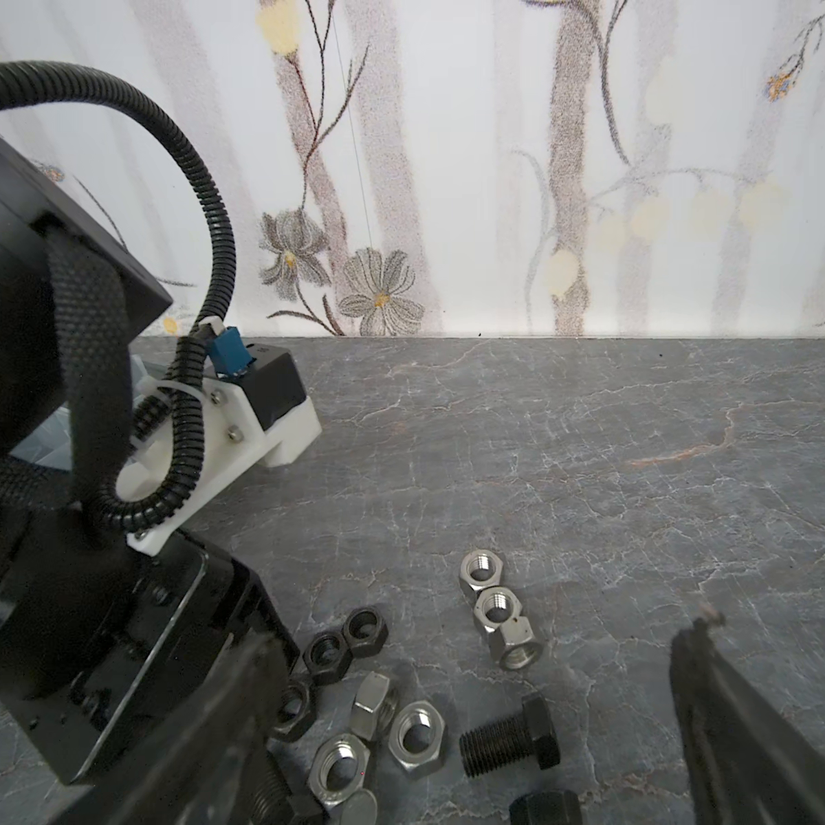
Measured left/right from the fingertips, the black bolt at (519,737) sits 0.022 m to the right.
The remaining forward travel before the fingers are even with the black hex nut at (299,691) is 0.081 m.
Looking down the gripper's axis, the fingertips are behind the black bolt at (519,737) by 0.055 m.
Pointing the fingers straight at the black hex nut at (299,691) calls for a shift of 0.082 m to the left and 0.133 m down.
